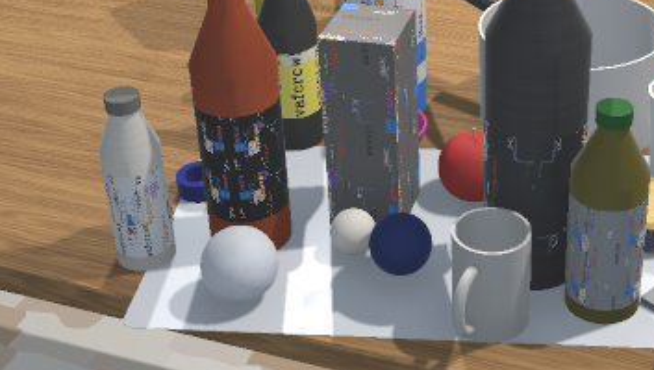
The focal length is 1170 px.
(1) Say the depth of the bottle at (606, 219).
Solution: roughly 92.6 centimetres
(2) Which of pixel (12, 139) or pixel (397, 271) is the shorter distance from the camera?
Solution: pixel (397, 271)
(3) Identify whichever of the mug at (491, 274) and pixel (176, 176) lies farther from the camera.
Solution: pixel (176, 176)
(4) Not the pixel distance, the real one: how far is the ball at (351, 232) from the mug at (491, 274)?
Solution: roughly 17.0 centimetres
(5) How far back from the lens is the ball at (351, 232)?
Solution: roughly 106.4 centimetres
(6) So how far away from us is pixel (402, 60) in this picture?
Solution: roughly 103.8 centimetres
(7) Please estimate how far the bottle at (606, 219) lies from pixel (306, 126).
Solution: roughly 40.6 centimetres
